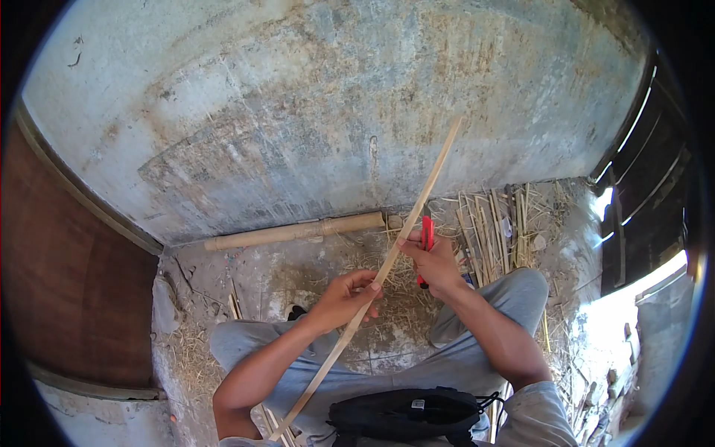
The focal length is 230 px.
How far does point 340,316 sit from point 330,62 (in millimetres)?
520

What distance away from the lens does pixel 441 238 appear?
36.1 cm

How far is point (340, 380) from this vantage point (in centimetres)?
36.1

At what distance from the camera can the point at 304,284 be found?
2.842ft

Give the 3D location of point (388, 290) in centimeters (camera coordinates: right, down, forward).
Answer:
(13.7, 24.0, 80.0)

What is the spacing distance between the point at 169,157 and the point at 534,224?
1.465 m

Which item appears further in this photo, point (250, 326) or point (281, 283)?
point (281, 283)

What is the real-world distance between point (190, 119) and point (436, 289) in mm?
706

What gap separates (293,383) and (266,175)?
2.034 ft

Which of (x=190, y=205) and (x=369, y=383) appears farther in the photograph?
(x=190, y=205)

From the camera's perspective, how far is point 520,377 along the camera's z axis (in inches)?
9.49

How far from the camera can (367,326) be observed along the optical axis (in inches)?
30.08

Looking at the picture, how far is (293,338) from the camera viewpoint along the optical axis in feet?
1.031

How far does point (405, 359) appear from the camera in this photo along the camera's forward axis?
2.236 feet

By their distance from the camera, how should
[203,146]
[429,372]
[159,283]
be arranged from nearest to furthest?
1. [429,372]
2. [203,146]
3. [159,283]

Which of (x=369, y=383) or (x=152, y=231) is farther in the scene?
(x=152, y=231)

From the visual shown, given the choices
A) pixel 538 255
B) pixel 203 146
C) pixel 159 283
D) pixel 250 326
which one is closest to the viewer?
pixel 250 326

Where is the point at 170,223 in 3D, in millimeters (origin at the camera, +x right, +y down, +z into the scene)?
(-852, -3, 848)

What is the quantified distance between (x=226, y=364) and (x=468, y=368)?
45.0cm

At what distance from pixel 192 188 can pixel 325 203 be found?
53.2 cm

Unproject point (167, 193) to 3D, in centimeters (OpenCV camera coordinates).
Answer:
(-70.9, -11.7, 68.3)

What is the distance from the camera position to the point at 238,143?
584 millimetres

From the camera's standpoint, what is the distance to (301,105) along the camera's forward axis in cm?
52.1
